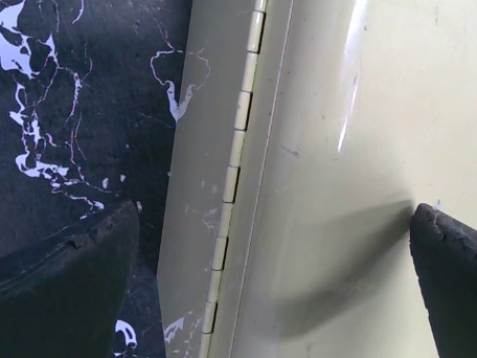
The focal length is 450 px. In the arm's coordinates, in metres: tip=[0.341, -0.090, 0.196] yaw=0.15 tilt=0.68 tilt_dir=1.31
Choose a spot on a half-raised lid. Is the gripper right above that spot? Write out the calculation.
Half-raised lid: pixel (430, 56)
Going straight down, the gripper lands at: (272, 208)
Offset right in the picture ~ 0.045 m
Offset up in the picture ~ 0.050 m
Picture right, in the arm's axes = (cos(yaw), sin(yaw)) = (cos(0.15), sin(0.15)) = (0.989, 0.149)
Picture up, in the arm's axes = (-sin(yaw), cos(yaw)) = (-0.149, 0.989)
Move = offset right * picture right + offset up * picture up = 0.045 * (0.989, 0.149) + 0.050 * (-0.149, 0.989) = (0.037, 0.056) m
New position = tip + move = (0.341, -0.090) + (0.037, 0.056) = (0.378, -0.034) m
Distance to move = sqrt(0.037**2 + 0.056**2) = 0.067 m
Lined up (within 0.02 m)? 0.067 >= 0.02, so no
